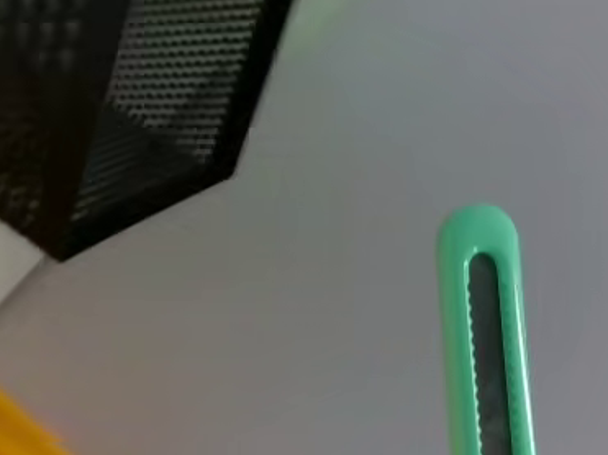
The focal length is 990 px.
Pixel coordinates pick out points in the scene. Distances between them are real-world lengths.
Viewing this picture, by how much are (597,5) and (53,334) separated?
0.322 meters

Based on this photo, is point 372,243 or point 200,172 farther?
point 372,243

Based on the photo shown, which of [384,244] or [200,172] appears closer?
[200,172]

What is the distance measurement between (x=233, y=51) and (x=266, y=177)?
0.253 metres

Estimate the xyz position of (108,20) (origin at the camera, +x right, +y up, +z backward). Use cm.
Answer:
(-3.6, 3.9, -18.3)

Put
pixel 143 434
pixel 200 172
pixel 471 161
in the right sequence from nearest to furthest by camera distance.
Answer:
pixel 200 172 < pixel 143 434 < pixel 471 161

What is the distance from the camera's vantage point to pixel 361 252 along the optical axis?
1.521 ft

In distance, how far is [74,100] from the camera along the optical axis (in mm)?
193

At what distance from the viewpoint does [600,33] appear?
0.517 m

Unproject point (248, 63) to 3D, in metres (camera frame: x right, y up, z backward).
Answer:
(-0.014, 0.040, -0.240)

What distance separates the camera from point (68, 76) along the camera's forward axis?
0.629 feet

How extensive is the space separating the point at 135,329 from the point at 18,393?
2.22 inches

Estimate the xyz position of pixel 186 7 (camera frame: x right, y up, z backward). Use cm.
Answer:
(-2.4, 4.5, -19.9)

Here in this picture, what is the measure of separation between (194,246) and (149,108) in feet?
0.842

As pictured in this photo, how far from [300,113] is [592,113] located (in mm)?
143

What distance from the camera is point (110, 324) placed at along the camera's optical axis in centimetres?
44.3

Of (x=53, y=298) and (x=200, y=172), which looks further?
(x=53, y=298)

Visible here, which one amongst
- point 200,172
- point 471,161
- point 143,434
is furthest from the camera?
point 471,161

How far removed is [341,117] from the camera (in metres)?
0.498

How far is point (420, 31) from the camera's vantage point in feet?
1.710

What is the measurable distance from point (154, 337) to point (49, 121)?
25.3 centimetres

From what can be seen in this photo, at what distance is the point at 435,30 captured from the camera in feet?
1.711

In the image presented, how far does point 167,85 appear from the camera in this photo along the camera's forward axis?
21.1 centimetres
